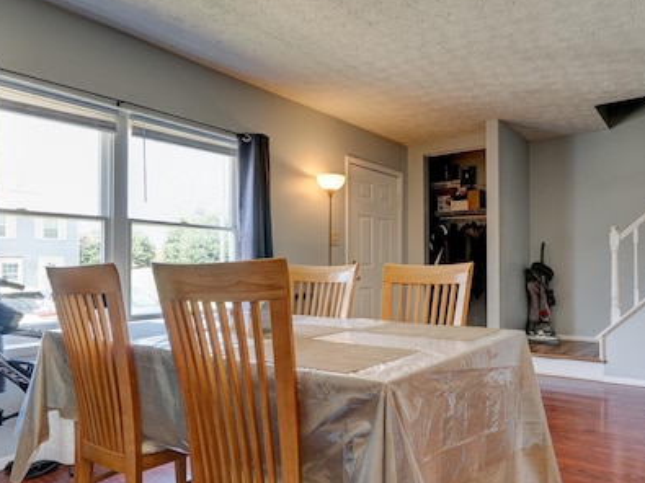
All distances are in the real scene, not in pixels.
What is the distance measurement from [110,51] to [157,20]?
0.38 metres

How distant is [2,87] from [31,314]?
1198 mm

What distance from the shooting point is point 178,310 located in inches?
50.9

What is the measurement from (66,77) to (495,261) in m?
3.79

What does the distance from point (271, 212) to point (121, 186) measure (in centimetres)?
122

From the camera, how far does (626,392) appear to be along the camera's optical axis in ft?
11.4

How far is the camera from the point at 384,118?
15.7ft

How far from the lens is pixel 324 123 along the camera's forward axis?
4696 millimetres

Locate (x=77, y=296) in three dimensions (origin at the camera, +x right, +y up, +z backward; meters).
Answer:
(-0.76, -0.18, -1.63)

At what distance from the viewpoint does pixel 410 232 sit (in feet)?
18.8

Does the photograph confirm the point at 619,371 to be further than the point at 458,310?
Yes

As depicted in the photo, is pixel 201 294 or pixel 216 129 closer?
pixel 201 294

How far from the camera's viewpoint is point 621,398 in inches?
130

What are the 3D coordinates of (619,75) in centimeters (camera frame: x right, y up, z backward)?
(229, 127, -351)

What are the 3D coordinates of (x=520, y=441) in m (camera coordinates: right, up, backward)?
(0.68, -0.69, -1.56)

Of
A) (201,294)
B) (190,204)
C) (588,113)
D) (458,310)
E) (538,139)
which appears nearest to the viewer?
(201,294)

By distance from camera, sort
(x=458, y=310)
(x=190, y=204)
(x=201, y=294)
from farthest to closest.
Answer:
(x=190, y=204)
(x=458, y=310)
(x=201, y=294)

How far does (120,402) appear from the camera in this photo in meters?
1.59

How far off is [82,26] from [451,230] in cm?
415

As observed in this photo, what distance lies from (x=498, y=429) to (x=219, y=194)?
2940 mm

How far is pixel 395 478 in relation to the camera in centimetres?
102

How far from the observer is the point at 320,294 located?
8.44 ft

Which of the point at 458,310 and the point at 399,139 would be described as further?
the point at 399,139
